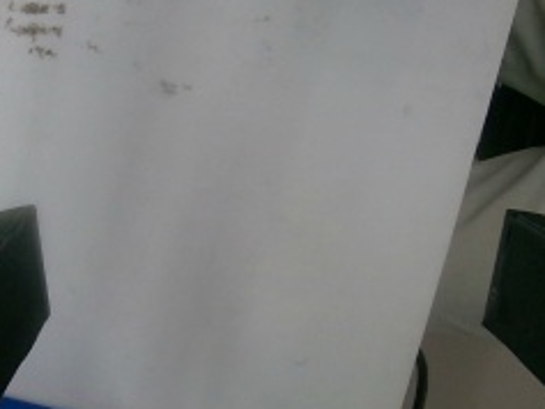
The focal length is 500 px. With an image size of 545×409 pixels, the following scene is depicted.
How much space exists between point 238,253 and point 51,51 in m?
0.144

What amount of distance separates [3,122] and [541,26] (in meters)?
0.396

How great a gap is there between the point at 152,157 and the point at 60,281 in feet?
0.280

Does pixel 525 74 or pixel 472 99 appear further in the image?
pixel 525 74

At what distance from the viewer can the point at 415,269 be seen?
10.88 inches

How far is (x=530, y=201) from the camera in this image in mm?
425

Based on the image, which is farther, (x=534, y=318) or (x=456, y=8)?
(x=456, y=8)

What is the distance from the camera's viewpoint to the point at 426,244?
27.5cm

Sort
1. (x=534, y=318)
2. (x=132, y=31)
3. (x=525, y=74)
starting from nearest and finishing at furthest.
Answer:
(x=534, y=318) → (x=132, y=31) → (x=525, y=74)

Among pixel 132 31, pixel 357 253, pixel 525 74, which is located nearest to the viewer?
pixel 132 31

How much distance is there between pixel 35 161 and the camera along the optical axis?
25.4 centimetres

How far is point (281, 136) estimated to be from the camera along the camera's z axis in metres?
0.262

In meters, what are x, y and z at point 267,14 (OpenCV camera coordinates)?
(-0.003, -0.096, 0.254)

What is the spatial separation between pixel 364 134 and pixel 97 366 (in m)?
0.193

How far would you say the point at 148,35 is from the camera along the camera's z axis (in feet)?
0.823

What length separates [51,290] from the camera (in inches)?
10.33

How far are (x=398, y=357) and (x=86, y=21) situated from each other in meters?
0.244

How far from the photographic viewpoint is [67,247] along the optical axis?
260 millimetres

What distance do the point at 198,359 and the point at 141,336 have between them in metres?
0.034

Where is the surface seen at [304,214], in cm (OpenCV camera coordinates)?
(1.6, 0.6, 26.8)

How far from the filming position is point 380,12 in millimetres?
259

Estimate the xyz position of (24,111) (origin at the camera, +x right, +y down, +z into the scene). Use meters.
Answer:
(-0.131, -0.049, 0.251)

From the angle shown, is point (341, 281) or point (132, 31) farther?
point (341, 281)
